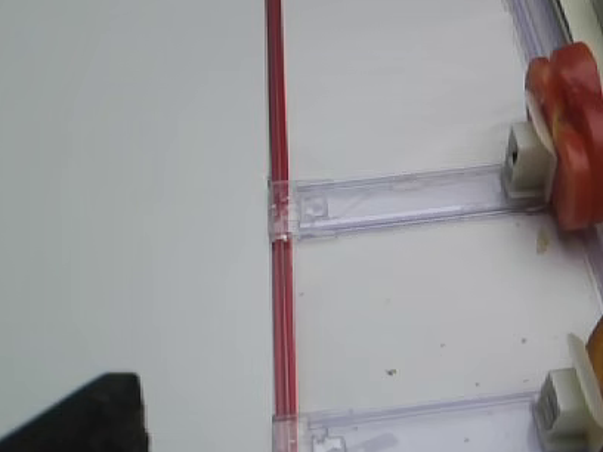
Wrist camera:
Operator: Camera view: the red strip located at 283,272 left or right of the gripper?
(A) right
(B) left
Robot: (B) left
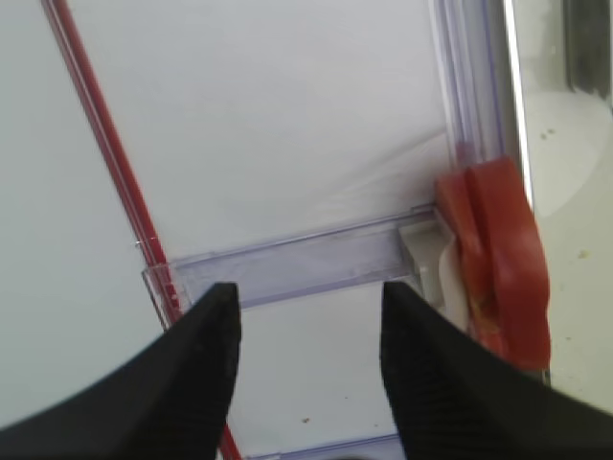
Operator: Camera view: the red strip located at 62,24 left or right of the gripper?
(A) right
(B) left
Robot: (B) left
